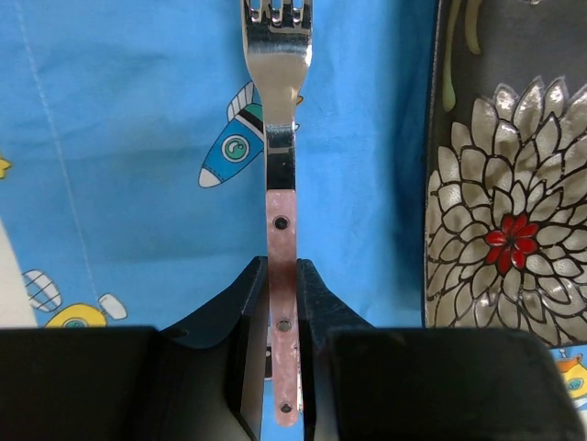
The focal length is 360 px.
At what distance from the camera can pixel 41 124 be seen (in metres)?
0.140

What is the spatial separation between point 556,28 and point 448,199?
76mm

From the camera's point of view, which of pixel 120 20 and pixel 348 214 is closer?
pixel 120 20

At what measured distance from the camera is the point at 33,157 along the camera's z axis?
14.4cm

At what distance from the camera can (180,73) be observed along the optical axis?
138mm

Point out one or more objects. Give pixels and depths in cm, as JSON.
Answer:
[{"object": "fork", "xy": [278, 110], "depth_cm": 12.7}, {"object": "plate", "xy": [504, 239], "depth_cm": 16.8}]

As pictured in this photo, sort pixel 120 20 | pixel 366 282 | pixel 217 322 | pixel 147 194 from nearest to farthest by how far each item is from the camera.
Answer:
pixel 217 322 < pixel 120 20 < pixel 147 194 < pixel 366 282

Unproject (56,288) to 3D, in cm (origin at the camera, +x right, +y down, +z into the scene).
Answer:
(-11.1, 2.9, 16.5)

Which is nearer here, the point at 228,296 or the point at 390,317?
the point at 228,296

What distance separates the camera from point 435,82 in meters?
0.130

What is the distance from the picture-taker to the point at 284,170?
0.130 m

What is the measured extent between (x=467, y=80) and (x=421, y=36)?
0.025 metres

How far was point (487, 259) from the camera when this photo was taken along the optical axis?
17.0cm

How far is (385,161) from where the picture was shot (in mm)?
158

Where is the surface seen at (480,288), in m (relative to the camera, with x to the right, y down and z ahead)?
(0.089, 0.030, 0.172)

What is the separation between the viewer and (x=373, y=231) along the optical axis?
6.67 inches

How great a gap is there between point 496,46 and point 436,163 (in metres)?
0.050

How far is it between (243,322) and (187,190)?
0.292ft
